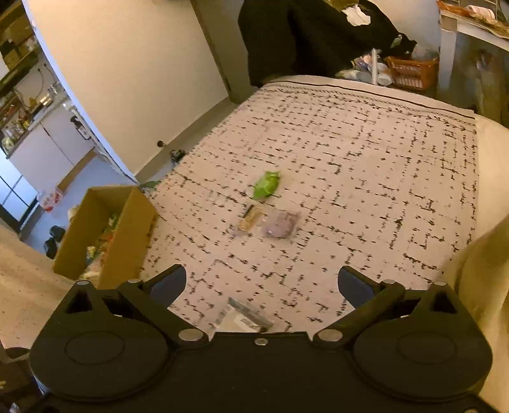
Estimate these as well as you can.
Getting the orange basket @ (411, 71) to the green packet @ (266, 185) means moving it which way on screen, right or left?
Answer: Left
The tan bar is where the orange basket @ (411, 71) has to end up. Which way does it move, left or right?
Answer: Left
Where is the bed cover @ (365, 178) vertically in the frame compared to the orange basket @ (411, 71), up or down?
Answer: Down
